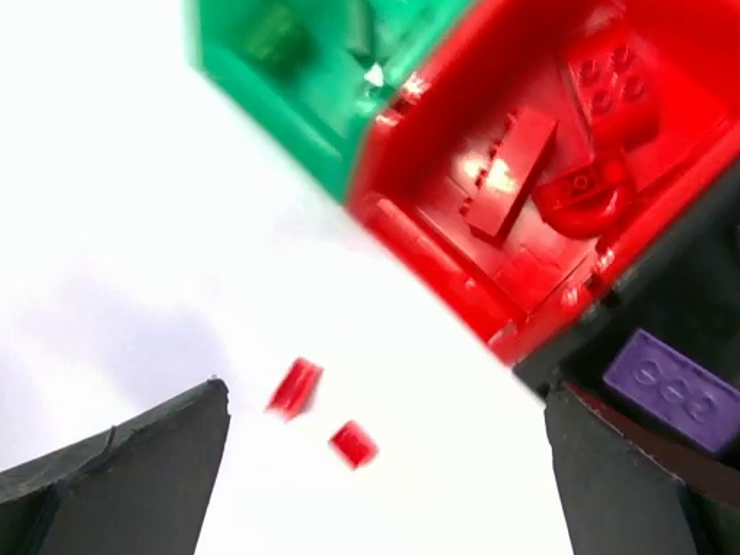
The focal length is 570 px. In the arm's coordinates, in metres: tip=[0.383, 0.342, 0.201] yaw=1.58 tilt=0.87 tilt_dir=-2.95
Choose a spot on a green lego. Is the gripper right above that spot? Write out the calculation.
Green lego: at (311, 54)
Going straight down, the gripper lands at: (466, 348)
Gap right in the image: about -0.089 m
Gap up in the image: about 0.170 m
Image right, in the arm's axes = (cos(yaw), sin(yaw)) = (cos(1.58), sin(1.58)) = (-0.009, 1.000)
Image up, in the arm's axes = (-sin(yaw), cos(yaw)) = (-1.000, -0.009)
Move = gap right * image right + gap up * image up = -0.089 * (-0.009, 1.000) + 0.170 * (-1.000, -0.009) = (-0.169, -0.091) m
Target = tip + move = (0.383, 0.342) + (-0.169, -0.091) = (0.214, 0.251) m
Length of the move = sqrt((-0.169)^2 + (-0.091)^2) = 0.192 m
Lined up (within 0.02 m)? 0.192 >= 0.02, so no
